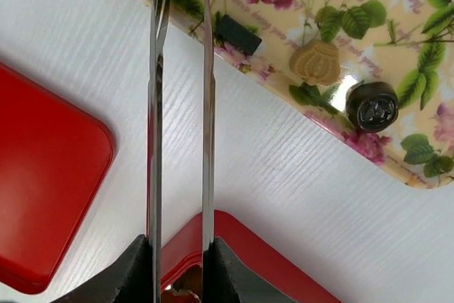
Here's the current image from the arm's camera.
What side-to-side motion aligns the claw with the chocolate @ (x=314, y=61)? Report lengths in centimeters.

In the left-right direction, the chocolate @ (x=314, y=61) is displaced from the claw by 7.3 cm right.

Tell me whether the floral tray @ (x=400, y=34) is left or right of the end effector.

The lateral correction needed for the floral tray @ (x=400, y=34) is to the right.

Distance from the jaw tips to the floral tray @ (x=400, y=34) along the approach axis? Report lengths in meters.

The forward distance from the fingertips along the tool axis to the floral tray @ (x=400, y=34) is 0.114 m.

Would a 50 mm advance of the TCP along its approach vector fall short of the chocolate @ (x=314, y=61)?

Yes.

